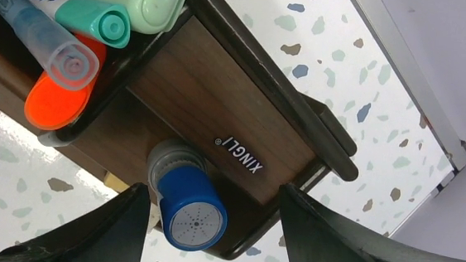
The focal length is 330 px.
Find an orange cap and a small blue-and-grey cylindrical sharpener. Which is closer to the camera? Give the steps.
Orange cap: at (52, 106), depth ≈ 10.5 cm
Small blue-and-grey cylindrical sharpener: at (191, 209), depth ≈ 13.2 cm
Compare the depths: 10.5 < 13.2
Answer: orange cap
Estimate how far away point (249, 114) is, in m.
0.148
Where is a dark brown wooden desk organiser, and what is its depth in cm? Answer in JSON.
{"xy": [201, 83], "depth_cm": 13.7}
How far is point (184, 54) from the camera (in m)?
0.131
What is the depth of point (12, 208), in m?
0.259
